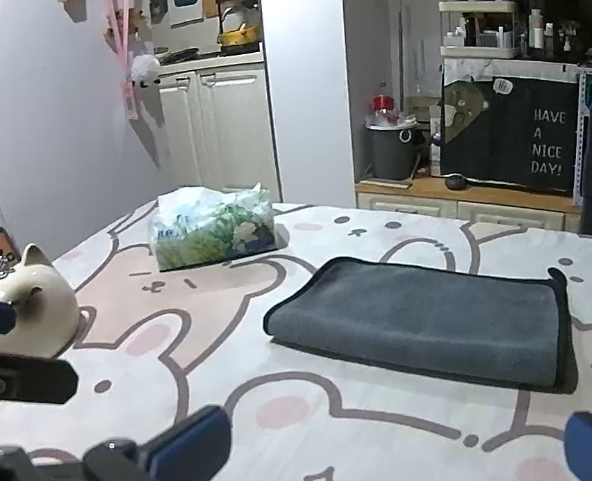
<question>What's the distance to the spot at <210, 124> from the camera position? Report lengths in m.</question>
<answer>I'd say 2.816 m.</answer>
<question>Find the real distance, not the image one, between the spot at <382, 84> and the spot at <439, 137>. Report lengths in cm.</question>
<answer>roughly 42.7 cm</answer>
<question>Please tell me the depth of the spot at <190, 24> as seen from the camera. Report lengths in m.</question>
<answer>Around 3.109 m.</answer>
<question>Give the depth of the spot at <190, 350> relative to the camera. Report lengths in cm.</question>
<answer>54.6 cm, roughly.</answer>
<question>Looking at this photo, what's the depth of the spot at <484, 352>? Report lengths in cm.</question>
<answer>43.3 cm, roughly.</answer>
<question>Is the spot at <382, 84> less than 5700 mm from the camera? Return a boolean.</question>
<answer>true</answer>
